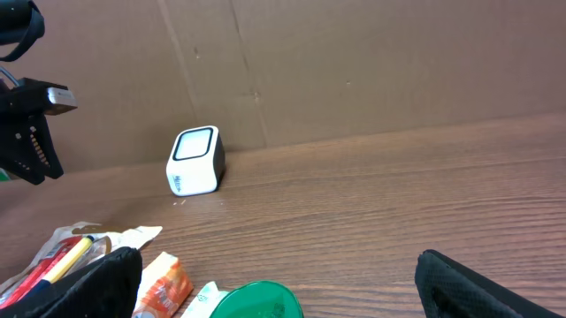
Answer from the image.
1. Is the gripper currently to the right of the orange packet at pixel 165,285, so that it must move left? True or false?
True
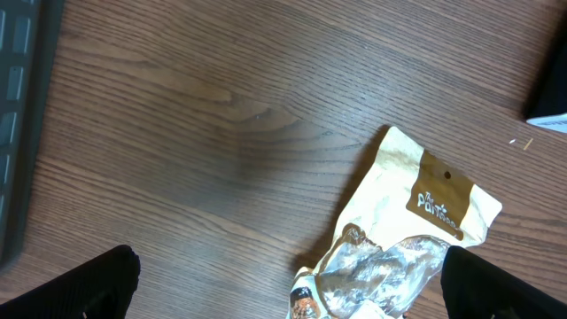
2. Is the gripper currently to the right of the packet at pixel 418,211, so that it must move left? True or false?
False
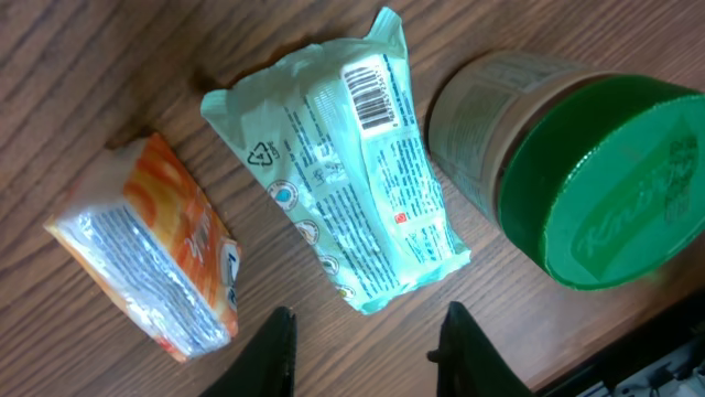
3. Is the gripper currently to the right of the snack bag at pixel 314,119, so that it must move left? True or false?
True
